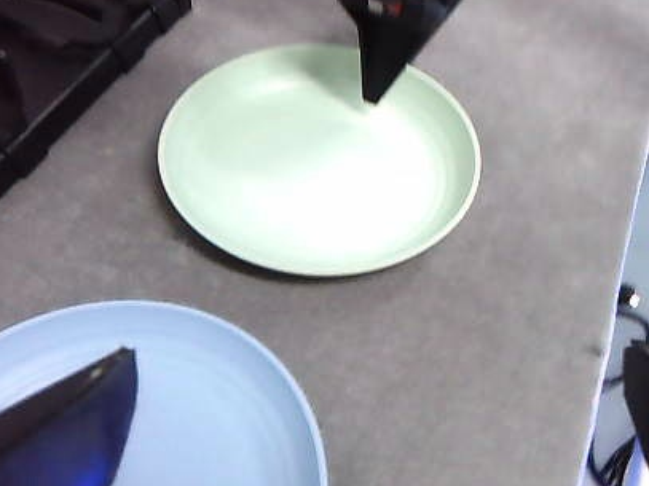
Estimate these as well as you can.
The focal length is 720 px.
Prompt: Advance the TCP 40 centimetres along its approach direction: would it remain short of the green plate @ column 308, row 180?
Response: no

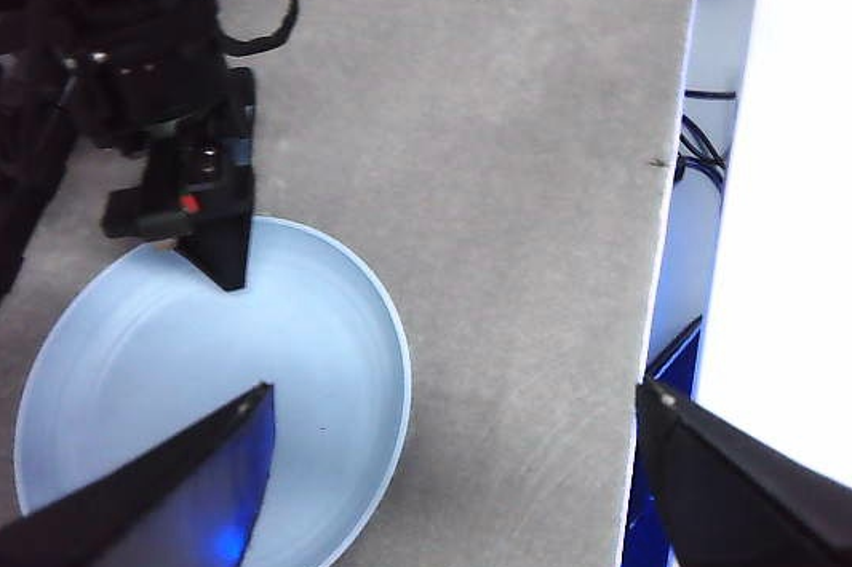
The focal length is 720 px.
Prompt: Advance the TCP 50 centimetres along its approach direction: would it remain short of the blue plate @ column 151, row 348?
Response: no

